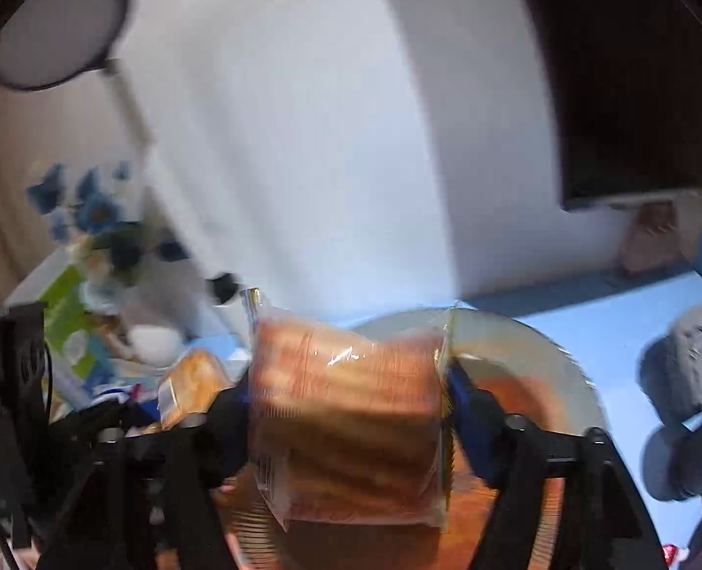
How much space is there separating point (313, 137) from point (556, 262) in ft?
1.054

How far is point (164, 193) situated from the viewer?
25.6 centimetres

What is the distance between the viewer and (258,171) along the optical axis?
30.4 cm

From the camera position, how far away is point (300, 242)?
0.355 metres

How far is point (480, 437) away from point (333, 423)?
0.044m

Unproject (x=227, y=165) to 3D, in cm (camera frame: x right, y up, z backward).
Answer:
(-14.1, 13.6, -30.3)

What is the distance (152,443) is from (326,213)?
29.4 cm

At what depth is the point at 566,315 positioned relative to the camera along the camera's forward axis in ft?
0.920

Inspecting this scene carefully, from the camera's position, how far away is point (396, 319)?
0.897ft

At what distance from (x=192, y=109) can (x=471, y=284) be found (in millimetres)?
397

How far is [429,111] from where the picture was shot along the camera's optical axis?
0.241 metres

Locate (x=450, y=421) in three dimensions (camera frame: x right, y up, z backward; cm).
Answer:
(3.3, -4.5, -8.8)

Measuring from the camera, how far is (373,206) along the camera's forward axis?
313mm

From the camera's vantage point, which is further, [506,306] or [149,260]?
[149,260]

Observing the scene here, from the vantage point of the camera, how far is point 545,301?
0.310 metres

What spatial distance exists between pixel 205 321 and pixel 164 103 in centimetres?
36.2

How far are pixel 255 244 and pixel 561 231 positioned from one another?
0.378 metres

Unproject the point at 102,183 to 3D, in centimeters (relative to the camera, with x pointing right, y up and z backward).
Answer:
(-38.5, 15.5, -32.6)

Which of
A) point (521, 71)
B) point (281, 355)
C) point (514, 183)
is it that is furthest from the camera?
point (514, 183)

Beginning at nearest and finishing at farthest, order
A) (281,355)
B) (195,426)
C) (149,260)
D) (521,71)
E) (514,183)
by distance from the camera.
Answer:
(195,426) → (281,355) → (521,71) → (514,183) → (149,260)

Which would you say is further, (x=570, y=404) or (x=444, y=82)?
(x=444, y=82)

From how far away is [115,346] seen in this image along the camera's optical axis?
0.446m

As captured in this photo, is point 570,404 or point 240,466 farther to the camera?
point 570,404
